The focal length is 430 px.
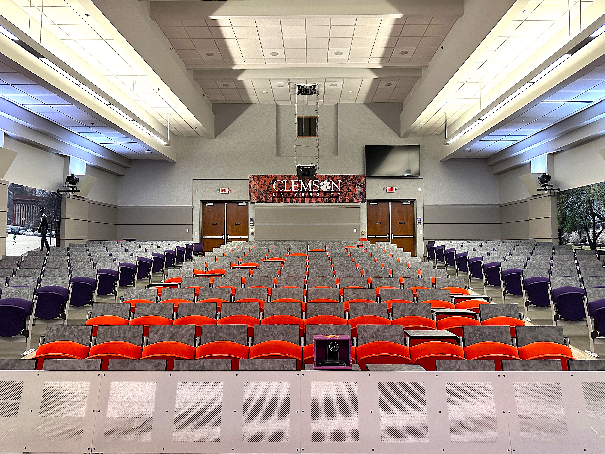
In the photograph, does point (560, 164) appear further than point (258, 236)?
No

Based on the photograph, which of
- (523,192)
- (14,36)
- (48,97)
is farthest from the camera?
(523,192)

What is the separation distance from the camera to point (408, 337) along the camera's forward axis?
4.41 meters

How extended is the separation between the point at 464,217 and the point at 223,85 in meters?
10.7

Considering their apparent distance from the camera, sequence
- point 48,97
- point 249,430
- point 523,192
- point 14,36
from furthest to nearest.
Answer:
point 523,192
point 48,97
point 14,36
point 249,430

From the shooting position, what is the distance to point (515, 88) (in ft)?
31.4

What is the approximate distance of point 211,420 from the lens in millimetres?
2932

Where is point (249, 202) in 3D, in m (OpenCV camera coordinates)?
(-2.15, -1.01, 17.62)

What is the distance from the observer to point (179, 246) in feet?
46.9

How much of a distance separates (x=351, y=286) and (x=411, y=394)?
4.34 m

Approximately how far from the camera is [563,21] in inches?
346

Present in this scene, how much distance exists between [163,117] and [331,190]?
6.92 metres

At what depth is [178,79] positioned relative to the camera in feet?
41.0

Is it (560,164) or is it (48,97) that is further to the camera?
(560,164)

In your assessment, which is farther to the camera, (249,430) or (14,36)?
(14,36)

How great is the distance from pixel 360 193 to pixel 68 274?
11621mm

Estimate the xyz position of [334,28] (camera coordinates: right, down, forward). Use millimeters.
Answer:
(811, -4953, 10820)

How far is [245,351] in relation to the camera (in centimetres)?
401

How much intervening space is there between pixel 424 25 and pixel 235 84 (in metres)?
6.78

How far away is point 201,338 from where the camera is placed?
4.45m

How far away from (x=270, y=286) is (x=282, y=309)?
6.47ft

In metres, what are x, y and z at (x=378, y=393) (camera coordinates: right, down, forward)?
(0.52, 1.13, 2.95)

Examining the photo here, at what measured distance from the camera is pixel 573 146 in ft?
42.4
